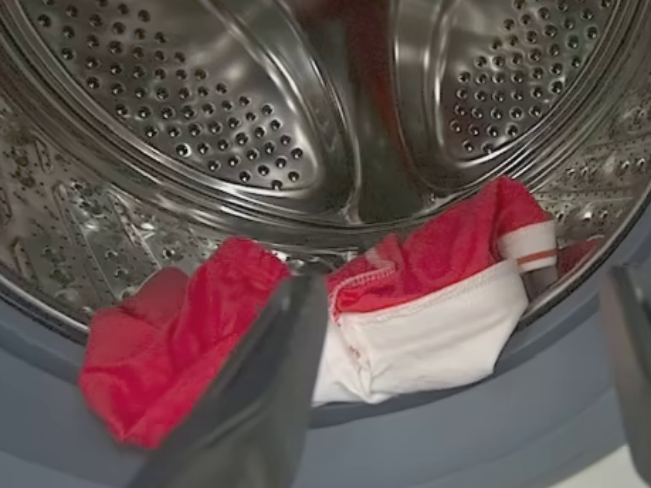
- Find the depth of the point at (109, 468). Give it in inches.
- About 11 inches from the camera.
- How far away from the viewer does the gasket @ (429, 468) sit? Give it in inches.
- Roughly 11 inches from the viewpoint.
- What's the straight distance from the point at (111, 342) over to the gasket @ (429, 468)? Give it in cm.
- They're about 14 centimetres apart.
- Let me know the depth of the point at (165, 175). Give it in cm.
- 58 centimetres from the camera.
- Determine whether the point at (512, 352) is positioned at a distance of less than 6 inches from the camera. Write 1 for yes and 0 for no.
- 0
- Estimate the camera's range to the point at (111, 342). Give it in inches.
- Its depth is about 12 inches.
